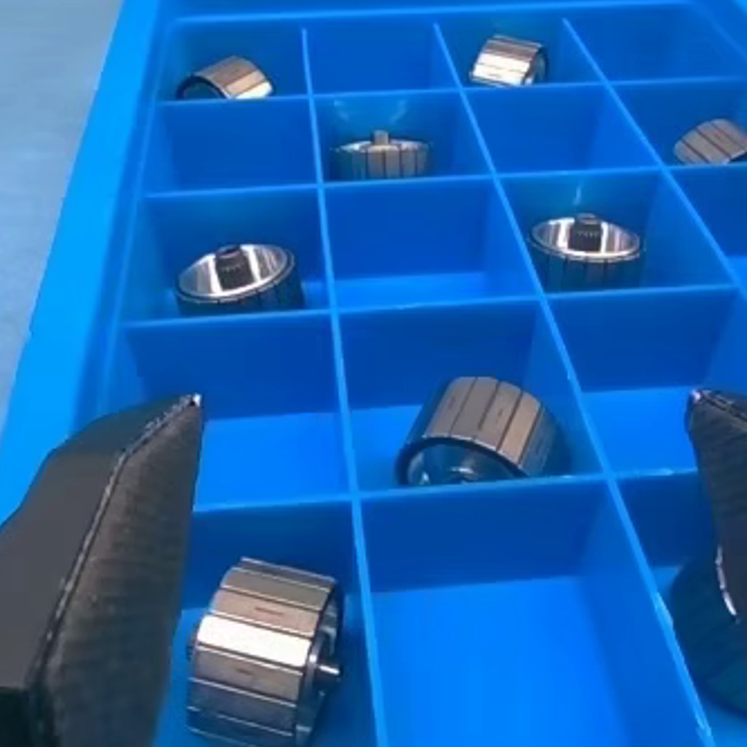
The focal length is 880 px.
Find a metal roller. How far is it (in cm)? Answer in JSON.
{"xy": [483, 429], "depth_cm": 18.5}
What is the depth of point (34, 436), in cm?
16.1
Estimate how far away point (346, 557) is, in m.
0.177
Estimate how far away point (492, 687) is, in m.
0.177
